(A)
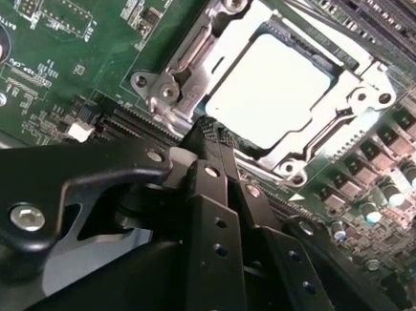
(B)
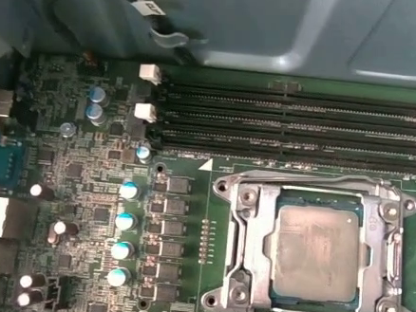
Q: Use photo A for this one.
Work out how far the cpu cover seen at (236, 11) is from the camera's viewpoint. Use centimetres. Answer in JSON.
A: {"answer_cm": 14.8}
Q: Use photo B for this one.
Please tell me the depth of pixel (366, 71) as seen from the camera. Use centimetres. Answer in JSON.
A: {"answer_cm": 19.2}
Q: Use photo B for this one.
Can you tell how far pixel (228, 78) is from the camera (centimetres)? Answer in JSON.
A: {"answer_cm": 20.1}
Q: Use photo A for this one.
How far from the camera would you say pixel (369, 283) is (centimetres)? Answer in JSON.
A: {"answer_cm": 10.6}
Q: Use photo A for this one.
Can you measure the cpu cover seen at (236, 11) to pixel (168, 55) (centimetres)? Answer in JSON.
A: {"answer_cm": 3.4}
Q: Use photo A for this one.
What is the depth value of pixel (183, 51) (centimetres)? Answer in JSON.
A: {"answer_cm": 15.8}
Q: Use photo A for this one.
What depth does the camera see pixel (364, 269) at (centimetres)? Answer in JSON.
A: {"answer_cm": 23.7}
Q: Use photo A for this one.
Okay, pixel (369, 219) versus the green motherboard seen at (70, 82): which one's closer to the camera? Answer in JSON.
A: {"answer": "green motherboard seen at (70, 82)"}
